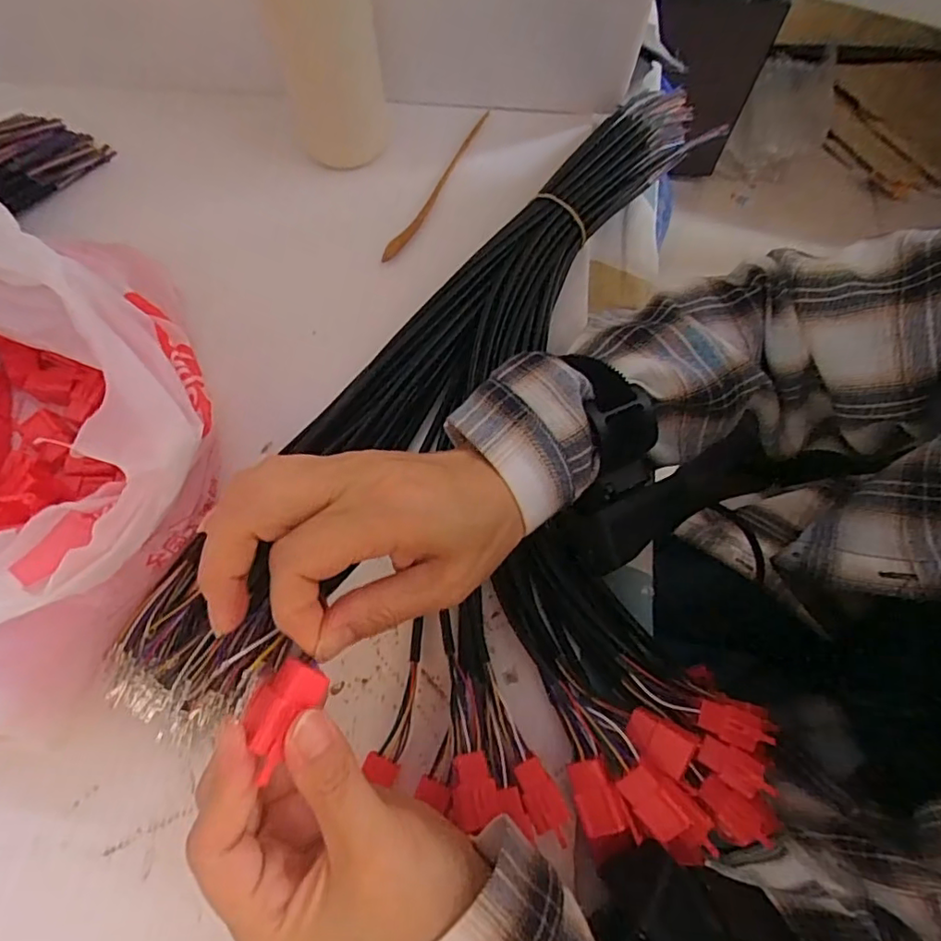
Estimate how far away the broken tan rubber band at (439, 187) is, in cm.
41.0
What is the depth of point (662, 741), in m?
0.267
